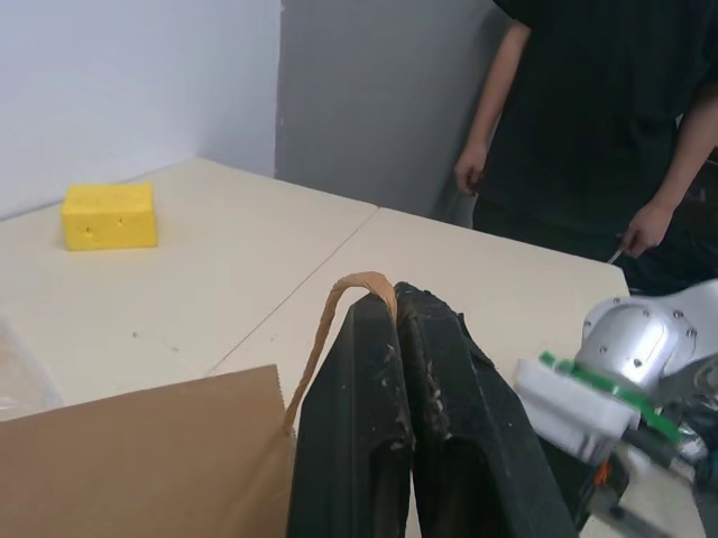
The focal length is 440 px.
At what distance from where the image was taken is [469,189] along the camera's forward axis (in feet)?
3.25

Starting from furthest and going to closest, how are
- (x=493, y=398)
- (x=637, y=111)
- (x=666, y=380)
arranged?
(x=637, y=111)
(x=666, y=380)
(x=493, y=398)

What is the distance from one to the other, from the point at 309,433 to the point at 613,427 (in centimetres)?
15.4

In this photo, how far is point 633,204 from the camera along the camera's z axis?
88.9 centimetres

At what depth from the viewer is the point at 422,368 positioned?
66 millimetres

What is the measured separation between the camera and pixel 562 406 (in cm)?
17.3

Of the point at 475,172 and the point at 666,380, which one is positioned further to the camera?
the point at 475,172

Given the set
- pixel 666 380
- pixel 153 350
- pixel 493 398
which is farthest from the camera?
pixel 153 350

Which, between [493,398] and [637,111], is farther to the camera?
[637,111]

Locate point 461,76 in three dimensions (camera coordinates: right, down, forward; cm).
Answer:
(21.6, -41.5, 93.3)

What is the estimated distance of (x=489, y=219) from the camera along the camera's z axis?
99.0 centimetres

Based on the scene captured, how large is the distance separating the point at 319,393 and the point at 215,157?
907 mm

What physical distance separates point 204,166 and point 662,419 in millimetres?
782

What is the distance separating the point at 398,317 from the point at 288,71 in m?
1.02

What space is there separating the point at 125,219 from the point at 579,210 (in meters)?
0.82

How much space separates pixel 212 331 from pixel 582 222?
0.79 metres

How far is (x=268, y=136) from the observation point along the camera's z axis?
3.374 ft

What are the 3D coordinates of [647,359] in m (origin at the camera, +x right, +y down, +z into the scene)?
(0.151, 0.046, 0.231)

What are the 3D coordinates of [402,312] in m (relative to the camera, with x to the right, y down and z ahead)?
(0.008, 0.007, 0.082)

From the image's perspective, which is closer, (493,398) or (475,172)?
(493,398)

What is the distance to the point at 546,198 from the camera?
2.970ft

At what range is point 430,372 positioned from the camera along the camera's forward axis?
6.4 centimetres

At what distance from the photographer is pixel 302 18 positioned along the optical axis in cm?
91.6
